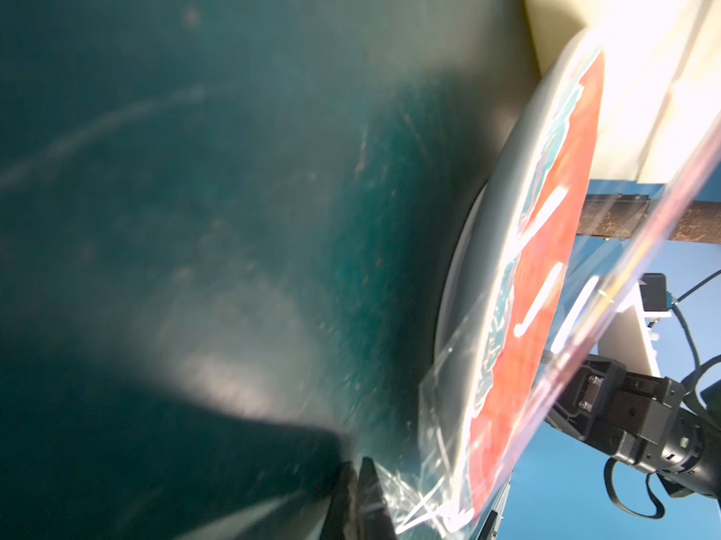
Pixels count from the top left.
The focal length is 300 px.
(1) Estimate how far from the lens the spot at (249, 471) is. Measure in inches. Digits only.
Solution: 2.4
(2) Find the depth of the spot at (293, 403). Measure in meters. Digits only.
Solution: 0.068
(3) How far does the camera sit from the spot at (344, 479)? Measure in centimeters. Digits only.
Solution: 7.9
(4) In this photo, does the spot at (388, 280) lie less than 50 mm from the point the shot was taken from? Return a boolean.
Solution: False
